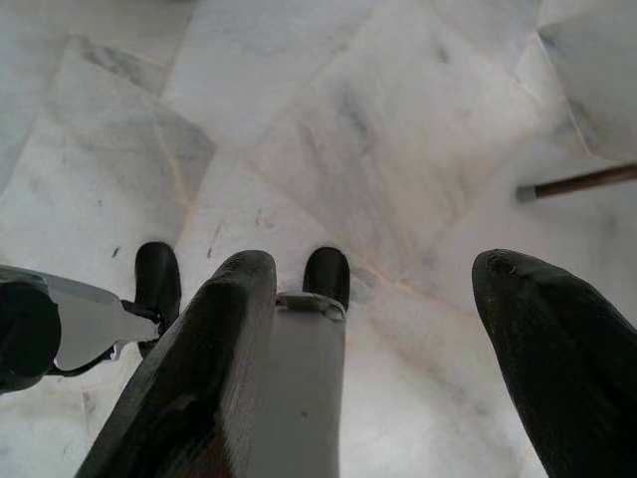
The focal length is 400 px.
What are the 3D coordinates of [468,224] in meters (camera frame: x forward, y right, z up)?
(0.643, 0.245, 0.013)

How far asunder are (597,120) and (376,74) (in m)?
0.361

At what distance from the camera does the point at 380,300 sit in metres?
0.644

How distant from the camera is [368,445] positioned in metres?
0.643

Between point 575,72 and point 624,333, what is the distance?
74.0 centimetres

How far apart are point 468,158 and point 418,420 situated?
42.8 cm

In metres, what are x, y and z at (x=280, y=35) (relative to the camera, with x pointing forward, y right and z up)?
(0.660, -0.057, 0.324)

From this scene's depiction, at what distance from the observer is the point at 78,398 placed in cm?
68.0

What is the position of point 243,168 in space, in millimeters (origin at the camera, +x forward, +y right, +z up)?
(661, -118, 105)

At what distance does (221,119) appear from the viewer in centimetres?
66.3

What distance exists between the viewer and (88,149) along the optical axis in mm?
679

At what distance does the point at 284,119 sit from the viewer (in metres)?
0.658

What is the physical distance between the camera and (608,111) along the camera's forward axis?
639 millimetres

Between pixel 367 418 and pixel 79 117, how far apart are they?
692mm

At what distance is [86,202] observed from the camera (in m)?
0.678

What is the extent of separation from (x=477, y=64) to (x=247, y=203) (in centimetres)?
43.6

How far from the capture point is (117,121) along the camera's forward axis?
2.216ft

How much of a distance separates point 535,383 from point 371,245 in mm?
578
